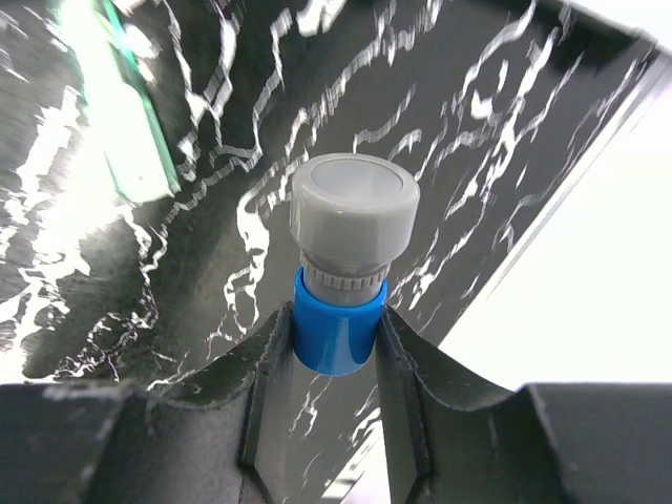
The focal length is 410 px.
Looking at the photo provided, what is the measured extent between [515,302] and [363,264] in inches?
10.92

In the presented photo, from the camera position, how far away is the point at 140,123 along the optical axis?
0.175m

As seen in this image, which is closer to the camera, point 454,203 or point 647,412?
point 647,412

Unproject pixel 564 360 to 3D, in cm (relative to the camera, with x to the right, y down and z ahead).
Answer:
(18.3, 8.5, 33.3)

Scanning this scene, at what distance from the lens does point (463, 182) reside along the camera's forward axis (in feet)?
0.861

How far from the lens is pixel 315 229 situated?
9.8cm

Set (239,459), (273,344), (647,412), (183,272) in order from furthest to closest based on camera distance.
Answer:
(183,272) > (273,344) > (239,459) > (647,412)

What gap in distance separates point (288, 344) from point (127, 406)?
7.1cm

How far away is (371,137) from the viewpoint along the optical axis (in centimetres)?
22.8

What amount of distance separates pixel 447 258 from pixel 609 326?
0.488ft

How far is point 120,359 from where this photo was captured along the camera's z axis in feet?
0.774

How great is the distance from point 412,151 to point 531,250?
13.9 cm

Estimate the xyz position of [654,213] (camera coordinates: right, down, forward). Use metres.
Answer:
(0.251, -0.034, 0.324)

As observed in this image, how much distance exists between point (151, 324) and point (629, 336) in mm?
337

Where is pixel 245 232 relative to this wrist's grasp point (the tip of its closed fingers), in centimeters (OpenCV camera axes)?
(-5.1, -3.3, 7.8)

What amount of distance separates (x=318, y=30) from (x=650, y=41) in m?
0.184

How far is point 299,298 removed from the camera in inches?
4.63

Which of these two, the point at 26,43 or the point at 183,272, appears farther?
the point at 183,272

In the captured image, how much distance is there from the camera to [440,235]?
0.276 m

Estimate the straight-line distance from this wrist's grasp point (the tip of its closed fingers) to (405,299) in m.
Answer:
0.150

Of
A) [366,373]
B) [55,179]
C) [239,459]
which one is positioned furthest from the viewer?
[366,373]

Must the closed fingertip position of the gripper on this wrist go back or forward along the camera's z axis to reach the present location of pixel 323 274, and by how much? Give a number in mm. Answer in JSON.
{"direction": "back", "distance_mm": 42}

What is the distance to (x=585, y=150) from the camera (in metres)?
0.286

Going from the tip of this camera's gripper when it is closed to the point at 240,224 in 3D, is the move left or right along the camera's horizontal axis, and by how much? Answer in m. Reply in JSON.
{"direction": "left", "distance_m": 0.052}

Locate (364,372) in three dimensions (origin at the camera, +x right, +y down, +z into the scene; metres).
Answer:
(0.019, 0.087, 0.310)

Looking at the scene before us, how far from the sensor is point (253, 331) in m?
0.259

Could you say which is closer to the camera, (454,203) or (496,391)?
(496,391)
